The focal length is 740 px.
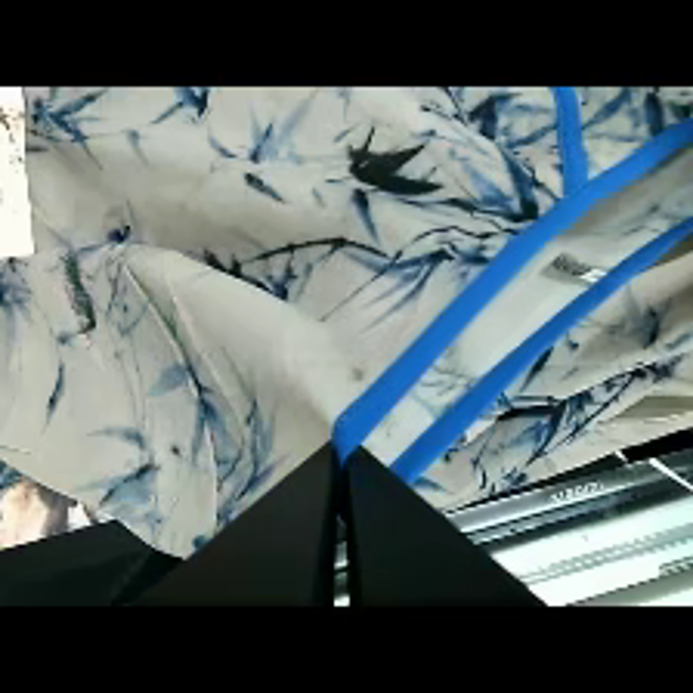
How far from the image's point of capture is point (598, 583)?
0.351 meters
